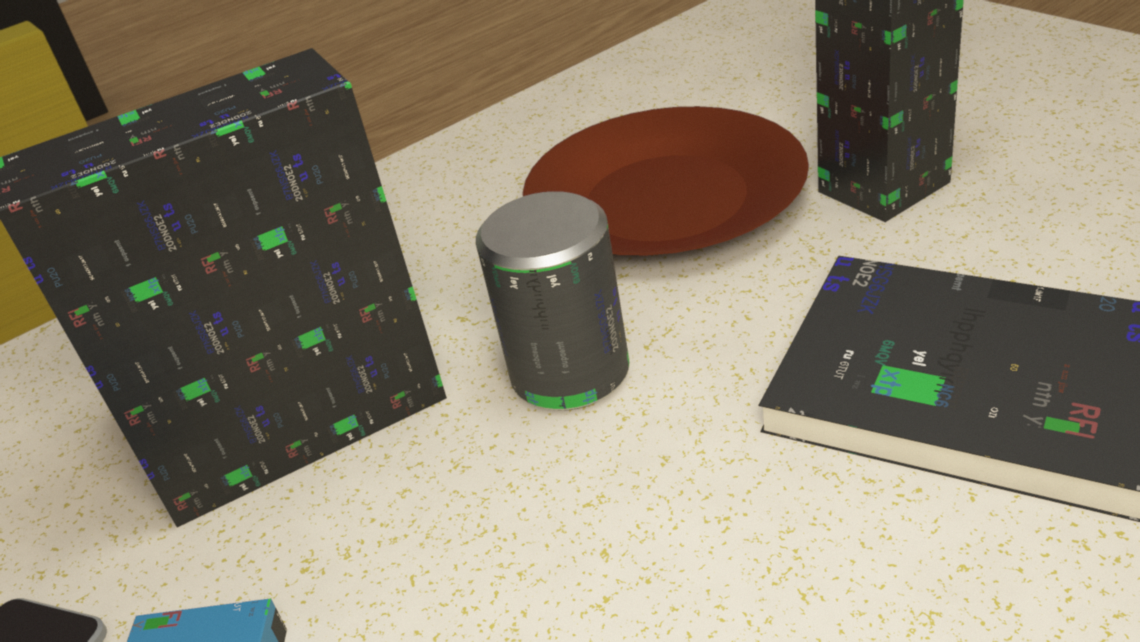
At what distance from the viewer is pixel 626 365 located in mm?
629

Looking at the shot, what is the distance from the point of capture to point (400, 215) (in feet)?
2.729

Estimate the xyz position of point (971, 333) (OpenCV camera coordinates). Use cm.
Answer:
(22.4, 0.7, 58.7)

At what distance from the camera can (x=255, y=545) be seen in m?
0.575

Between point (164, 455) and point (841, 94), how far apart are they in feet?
1.554

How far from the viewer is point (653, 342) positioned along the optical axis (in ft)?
2.159

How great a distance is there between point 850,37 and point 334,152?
0.338 m

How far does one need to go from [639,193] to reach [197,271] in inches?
14.37

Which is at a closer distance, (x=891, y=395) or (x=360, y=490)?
(x=891, y=395)

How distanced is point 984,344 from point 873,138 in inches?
6.92

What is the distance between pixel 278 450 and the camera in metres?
0.602

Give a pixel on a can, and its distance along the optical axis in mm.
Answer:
(554, 299), 567 mm

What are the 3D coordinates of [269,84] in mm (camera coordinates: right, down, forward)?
(-152, -119, 532)

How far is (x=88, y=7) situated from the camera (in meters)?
4.435

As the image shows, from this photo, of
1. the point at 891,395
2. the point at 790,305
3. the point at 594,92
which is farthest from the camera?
the point at 594,92

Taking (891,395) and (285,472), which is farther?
(285,472)

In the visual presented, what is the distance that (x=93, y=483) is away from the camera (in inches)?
25.04

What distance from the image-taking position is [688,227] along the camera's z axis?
0.746m
